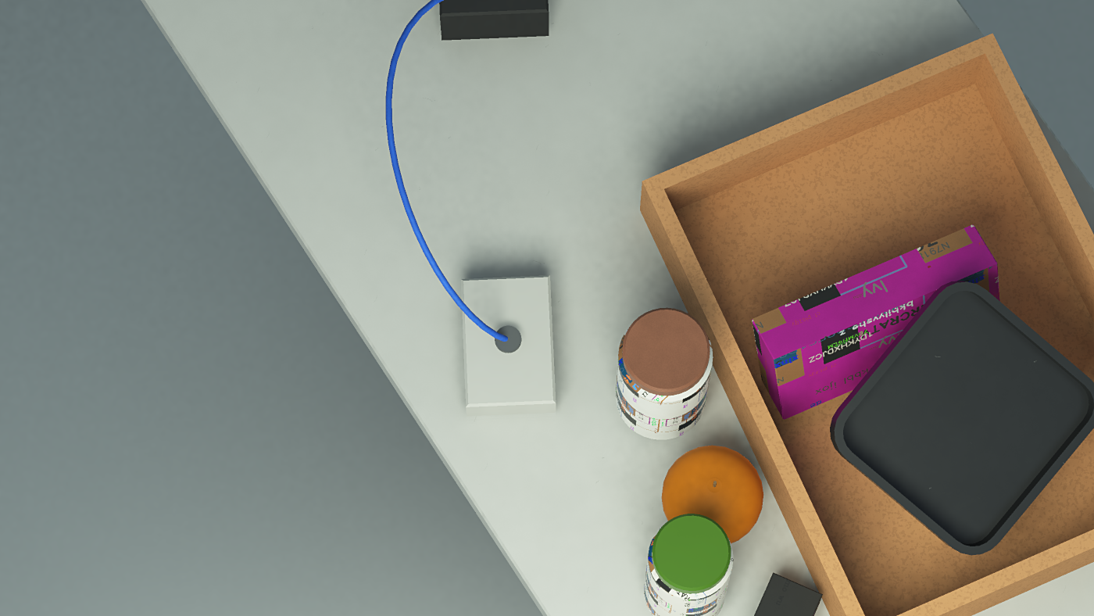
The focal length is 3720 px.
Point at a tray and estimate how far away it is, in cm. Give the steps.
Position in the image: (965, 417)
Edges: (896, 501), (1036, 333)
Apparent size = sqrt((1036 - 896)**2 + (501 - 333)**2) = 219 px
Actual size ~ 16.5 cm
Depth = focal length * actual size / apparent size = 3720 * 16.5 / 219 = 280.3 cm
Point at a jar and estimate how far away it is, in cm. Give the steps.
Position in the image: (663, 374)
Edges: (617, 370), (709, 377)
Apparent size = sqrt((709 - 617)**2 + (377 - 370)**2) = 92 px
Actual size ~ 6.9 cm
Depth = focal length * actual size / apparent size = 3720 * 6.9 / 92 = 279.0 cm
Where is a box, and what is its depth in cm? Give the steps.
Position in the image: (859, 320)
Edges: (760, 372), (997, 271)
Apparent size = sqrt((997 - 760)**2 + (372 - 271)**2) = 258 px
Actual size ~ 19.7 cm
Depth = focal length * actual size / apparent size = 3720 * 19.7 / 258 = 284.0 cm
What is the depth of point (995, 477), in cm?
281.3
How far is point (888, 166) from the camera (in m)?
2.946
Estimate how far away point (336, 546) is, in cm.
362.2
